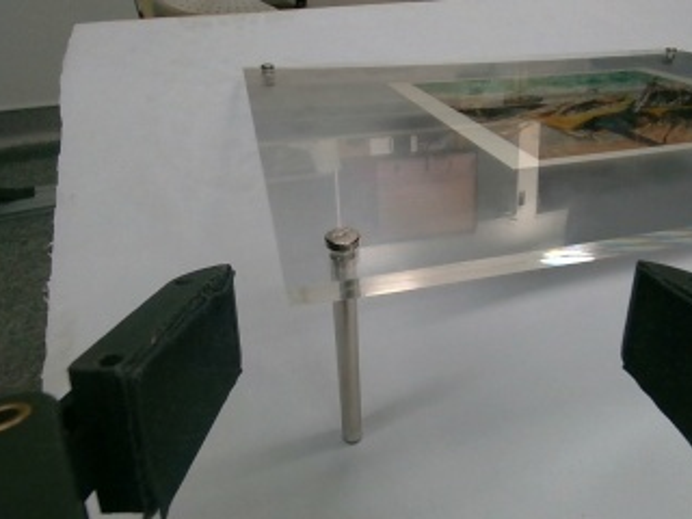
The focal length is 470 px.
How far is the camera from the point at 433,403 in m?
0.15

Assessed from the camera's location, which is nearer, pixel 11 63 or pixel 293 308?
pixel 293 308

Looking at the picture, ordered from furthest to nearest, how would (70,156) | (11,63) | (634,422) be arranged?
(11,63)
(70,156)
(634,422)

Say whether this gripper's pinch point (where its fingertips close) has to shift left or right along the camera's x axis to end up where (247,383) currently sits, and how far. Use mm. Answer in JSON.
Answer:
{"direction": "left", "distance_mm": 51}

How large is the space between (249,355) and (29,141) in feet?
5.02

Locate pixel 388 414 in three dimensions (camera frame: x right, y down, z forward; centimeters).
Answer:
(1.4, 4.9, 14.8)

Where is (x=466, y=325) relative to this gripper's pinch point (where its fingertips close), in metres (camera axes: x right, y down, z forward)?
(0.026, 0.018, 0.062)

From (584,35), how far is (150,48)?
345mm

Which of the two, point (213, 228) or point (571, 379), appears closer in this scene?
point (571, 379)

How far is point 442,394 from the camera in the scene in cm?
15.3

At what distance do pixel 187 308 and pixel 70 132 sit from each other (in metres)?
0.23

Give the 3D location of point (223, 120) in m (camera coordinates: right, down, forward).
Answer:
(-0.068, -0.079, 0.269)

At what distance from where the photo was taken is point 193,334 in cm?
7.7

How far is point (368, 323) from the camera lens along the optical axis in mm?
172

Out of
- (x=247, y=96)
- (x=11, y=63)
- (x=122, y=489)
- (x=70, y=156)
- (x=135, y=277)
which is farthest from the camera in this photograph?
(x=11, y=63)

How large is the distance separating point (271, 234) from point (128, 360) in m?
0.14

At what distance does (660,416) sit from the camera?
0.15 meters

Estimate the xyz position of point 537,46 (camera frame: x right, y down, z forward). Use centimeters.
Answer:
(15.4, -17.1, 36.3)

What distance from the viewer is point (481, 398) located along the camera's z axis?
5.99 inches

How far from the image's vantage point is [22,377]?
879 mm

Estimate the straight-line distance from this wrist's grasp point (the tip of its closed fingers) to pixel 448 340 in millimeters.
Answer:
64

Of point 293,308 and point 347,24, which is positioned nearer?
point 293,308

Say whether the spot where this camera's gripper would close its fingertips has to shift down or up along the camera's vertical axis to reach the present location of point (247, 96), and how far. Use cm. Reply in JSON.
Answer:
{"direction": "up", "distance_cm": 10.5}

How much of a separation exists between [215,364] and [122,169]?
0.602ft

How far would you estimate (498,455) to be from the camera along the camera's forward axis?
13.9 cm

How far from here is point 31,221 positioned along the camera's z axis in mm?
1167

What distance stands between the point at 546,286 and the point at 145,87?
25.5cm
